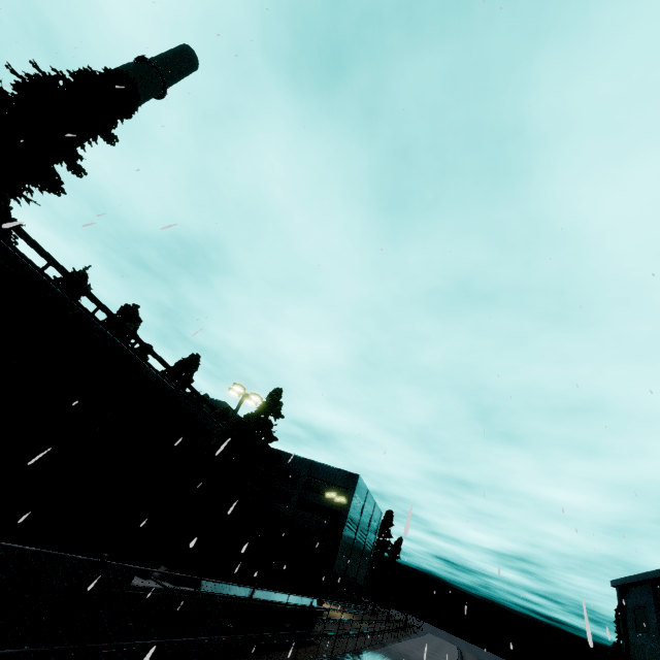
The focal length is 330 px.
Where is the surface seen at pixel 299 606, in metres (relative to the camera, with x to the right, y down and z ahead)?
(-1.30, 11.81, 14.07)

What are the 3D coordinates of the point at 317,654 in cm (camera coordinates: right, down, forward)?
(-54, 1354, 1377)

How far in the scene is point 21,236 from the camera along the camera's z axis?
15.6 feet

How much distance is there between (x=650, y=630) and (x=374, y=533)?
127 ft

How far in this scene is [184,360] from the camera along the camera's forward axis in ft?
112

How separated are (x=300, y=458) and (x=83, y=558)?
5187cm

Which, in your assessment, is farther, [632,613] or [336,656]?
[632,613]

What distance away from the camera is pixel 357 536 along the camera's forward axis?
52000 millimetres

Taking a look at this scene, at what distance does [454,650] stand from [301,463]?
36414 millimetres

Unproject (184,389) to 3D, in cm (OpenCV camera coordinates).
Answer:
(-1506, 612, 3406)

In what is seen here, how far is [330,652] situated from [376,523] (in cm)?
5380

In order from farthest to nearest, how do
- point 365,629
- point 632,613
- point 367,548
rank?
1. point 367,548
2. point 632,613
3. point 365,629

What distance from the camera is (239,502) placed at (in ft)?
33.2

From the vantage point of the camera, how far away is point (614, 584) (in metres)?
46.8

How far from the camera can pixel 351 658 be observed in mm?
16641

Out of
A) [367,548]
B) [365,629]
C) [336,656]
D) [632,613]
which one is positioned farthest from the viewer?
[367,548]

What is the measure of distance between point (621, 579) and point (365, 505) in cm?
3545

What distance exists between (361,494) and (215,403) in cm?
2709

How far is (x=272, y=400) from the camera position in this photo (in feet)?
100

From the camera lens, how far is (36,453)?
4902mm

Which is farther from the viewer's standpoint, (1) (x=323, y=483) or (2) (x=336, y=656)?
(1) (x=323, y=483)

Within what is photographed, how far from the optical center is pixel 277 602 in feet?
40.4
